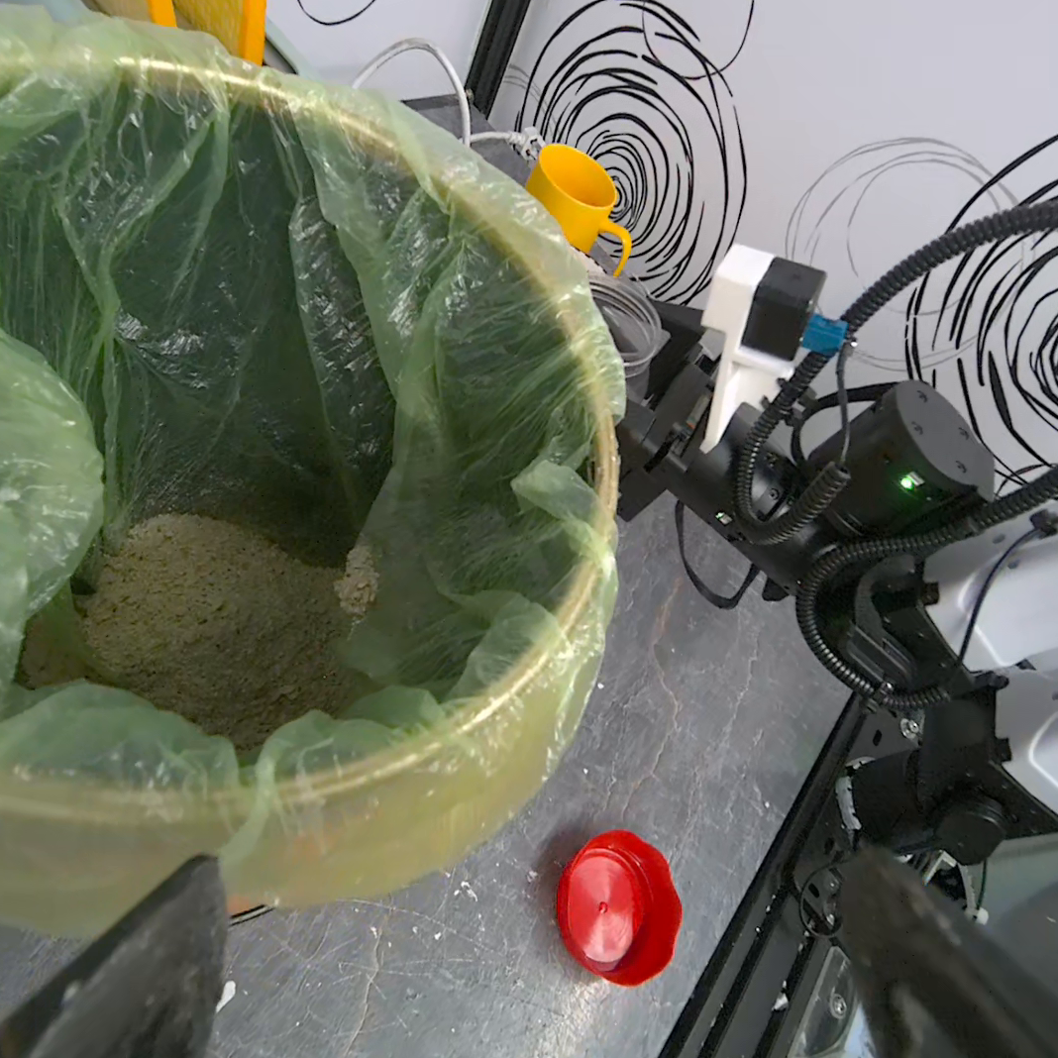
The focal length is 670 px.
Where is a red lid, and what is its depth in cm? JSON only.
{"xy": [617, 902], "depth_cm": 40.4}
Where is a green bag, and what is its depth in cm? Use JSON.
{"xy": [43, 283], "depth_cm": 23.0}
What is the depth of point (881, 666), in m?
0.368
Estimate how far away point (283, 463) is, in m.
0.352
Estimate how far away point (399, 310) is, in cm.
26.3
